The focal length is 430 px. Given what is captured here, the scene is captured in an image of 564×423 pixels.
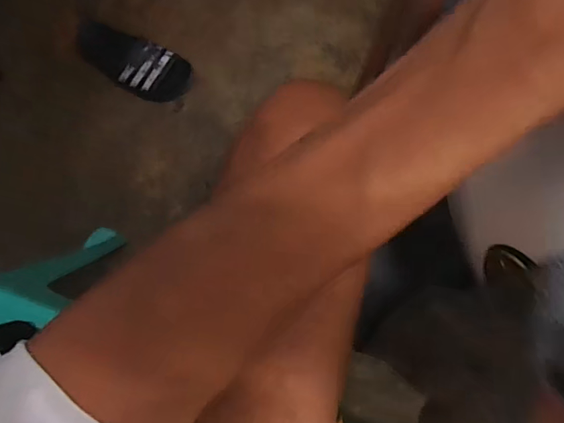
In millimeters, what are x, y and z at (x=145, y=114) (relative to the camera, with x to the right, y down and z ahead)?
(-280, -199, 873)

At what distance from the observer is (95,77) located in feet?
2.821

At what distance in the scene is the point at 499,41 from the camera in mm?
125

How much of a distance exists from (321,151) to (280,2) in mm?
865

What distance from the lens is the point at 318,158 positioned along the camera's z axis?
0.480 feet

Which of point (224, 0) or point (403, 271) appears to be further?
point (224, 0)

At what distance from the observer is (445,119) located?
132mm

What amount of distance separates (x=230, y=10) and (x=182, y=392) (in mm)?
888

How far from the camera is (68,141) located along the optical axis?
0.845m

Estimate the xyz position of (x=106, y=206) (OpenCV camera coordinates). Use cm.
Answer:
(-35.3, -1.1, 85.2)

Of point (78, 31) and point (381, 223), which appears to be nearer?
point (381, 223)

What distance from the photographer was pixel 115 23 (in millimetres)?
854

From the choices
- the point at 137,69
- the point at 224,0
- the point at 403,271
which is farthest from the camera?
the point at 224,0

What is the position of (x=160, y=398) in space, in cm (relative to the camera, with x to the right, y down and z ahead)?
(-5.0, 7.7, 17.5)

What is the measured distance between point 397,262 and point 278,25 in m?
0.731

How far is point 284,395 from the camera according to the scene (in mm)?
241

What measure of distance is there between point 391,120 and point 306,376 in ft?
0.539

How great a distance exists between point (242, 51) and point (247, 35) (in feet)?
0.348

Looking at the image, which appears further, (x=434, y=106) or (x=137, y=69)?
(x=137, y=69)

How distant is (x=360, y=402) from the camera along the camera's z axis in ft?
2.757

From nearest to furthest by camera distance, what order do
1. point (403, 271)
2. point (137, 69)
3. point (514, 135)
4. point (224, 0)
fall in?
point (514, 135), point (403, 271), point (137, 69), point (224, 0)

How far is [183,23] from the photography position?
895 mm

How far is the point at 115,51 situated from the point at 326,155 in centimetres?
85.9
